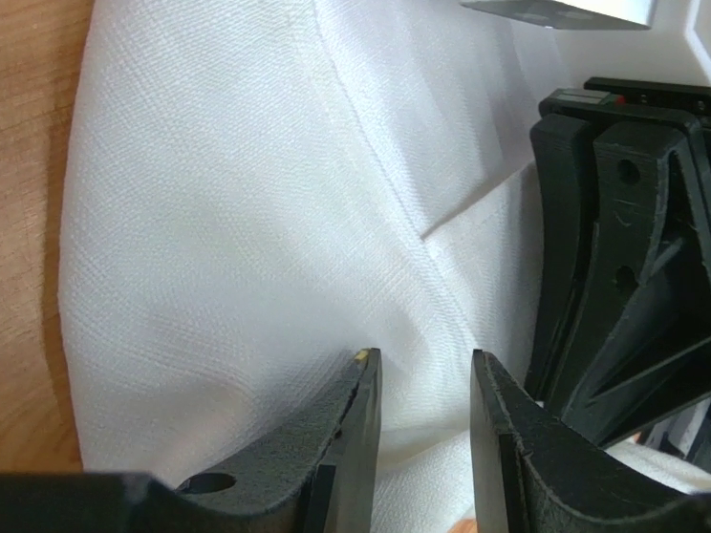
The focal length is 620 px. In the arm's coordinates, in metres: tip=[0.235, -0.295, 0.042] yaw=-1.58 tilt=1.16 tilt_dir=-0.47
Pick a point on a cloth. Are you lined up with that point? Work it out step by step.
Cloth: pixel (302, 221)
Going straight down, the gripper lands at: (352, 366)
Gap right in the image ≈ -0.018 m
Gap up in the image ≈ 0.037 m
Image right, in the arm's axes = (cos(yaw), sin(yaw)) = (cos(-1.58), sin(-1.58)) = (-0.009, -1.000)
Image up, in the arm's axes = (-sin(yaw), cos(yaw)) = (1.000, -0.009)
Move = gap right × image right + gap up × image up = -0.018 × (-0.009, -1.000) + 0.037 × (1.000, -0.009) = (0.037, 0.018) m
Target = tip + move = (0.235, -0.295) + (0.037, 0.018) = (0.272, -0.277) m
Length of the move = √(0.037² + 0.018²) = 0.041 m
Lined up (within 0.02 m)? 0.041 ≥ 0.02, so no
